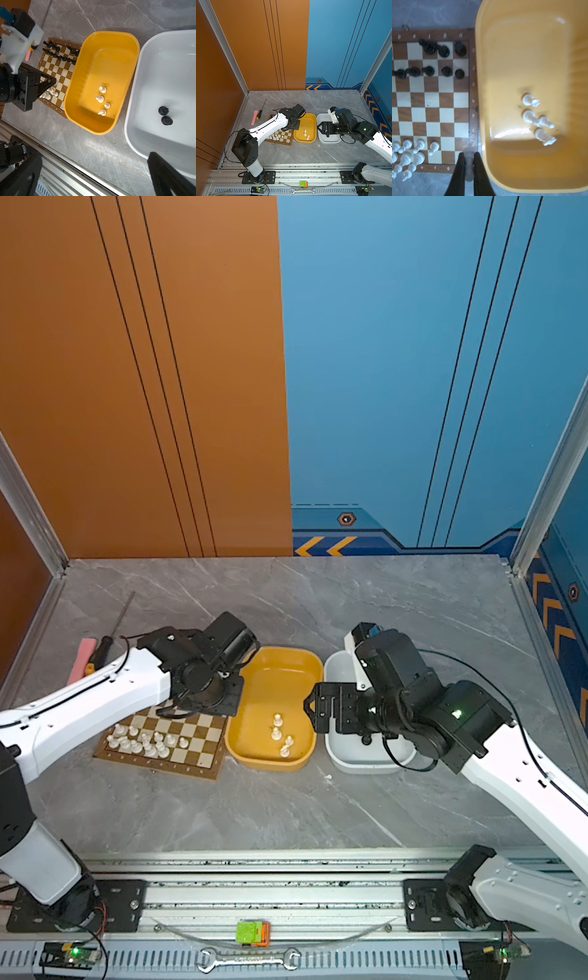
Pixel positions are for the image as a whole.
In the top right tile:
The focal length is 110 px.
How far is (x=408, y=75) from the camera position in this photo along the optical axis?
0.164 m

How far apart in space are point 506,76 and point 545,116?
9.7 cm

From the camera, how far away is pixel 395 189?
0.682 ft

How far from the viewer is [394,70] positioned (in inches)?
6.31

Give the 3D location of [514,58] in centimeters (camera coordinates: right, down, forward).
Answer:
(3.9, -6.2, 19.5)

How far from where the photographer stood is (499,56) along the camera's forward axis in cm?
19.1

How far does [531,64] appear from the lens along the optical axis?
20.0 cm

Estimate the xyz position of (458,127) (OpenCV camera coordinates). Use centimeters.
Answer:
(-5.7, 4.9, 18.8)

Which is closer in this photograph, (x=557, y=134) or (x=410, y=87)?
(x=410, y=87)

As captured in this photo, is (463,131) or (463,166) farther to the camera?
(463,131)

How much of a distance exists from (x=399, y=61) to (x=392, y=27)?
0.062 m

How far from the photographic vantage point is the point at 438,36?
0.534ft

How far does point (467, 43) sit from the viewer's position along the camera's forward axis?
17.0 cm

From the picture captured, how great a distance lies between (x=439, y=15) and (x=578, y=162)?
12.09 inches

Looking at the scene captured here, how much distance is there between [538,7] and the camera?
17.1 cm

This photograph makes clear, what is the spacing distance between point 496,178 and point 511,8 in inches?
8.68

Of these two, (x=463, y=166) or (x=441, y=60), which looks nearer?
(x=463, y=166)
